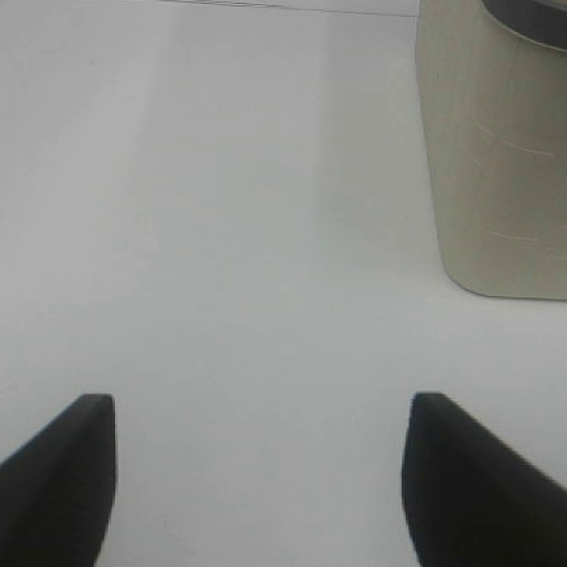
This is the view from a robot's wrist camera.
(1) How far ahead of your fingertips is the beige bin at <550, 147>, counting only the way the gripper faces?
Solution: The forward offset of the beige bin at <550, 147> from the gripper's fingertips along the gripper's pointing direction is 0.232 meters.
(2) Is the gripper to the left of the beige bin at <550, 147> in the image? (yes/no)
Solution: yes
